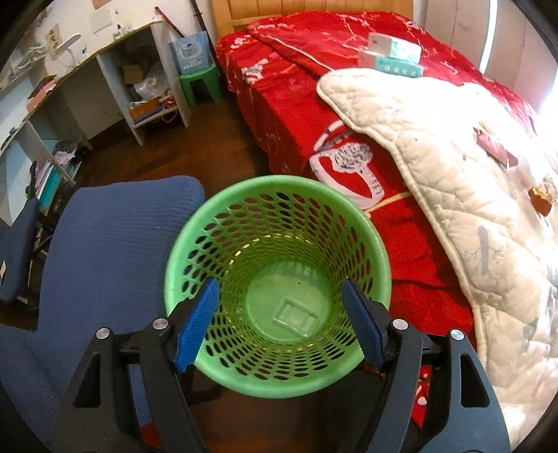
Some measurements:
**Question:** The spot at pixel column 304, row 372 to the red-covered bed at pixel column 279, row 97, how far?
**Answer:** Somewhere around 52.8 centimetres.

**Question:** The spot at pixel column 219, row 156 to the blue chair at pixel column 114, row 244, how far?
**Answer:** Somewhere around 82.8 centimetres.

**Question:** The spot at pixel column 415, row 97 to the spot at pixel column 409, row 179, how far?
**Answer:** Somewhere around 19.3 centimetres.

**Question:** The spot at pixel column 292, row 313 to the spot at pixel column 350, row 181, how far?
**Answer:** Somewhere around 28.8 centimetres.

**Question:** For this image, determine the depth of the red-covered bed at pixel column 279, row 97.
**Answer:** Its depth is about 44.3 centimetres.

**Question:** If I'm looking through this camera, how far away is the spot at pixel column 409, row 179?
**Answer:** 21.3 centimetres, roughly.

